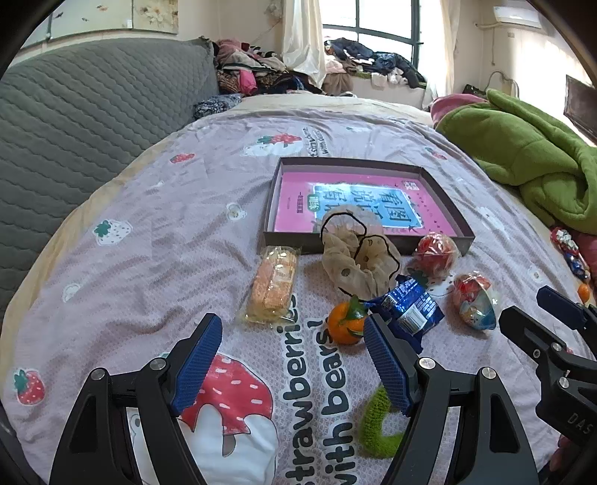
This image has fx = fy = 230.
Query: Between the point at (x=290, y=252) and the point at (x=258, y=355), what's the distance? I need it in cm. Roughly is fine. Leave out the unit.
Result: 12
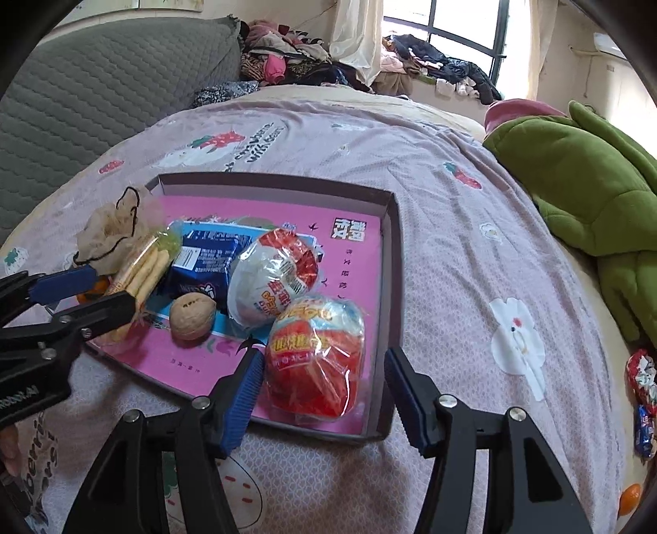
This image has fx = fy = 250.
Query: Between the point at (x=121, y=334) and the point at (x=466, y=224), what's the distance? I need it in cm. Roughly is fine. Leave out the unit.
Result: 35
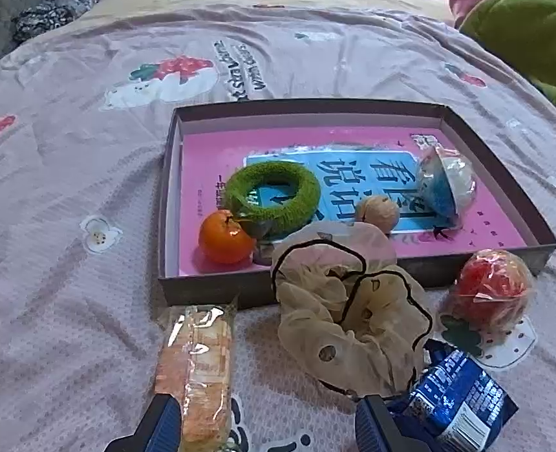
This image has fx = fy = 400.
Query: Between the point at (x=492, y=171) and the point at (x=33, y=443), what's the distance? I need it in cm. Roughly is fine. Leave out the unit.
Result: 43
